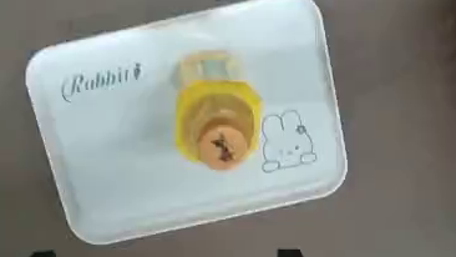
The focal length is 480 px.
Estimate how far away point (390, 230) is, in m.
0.536
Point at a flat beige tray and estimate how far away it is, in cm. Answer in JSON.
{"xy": [110, 165], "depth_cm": 51.5}
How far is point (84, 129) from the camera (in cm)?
50.8
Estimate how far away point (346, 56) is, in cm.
49.8
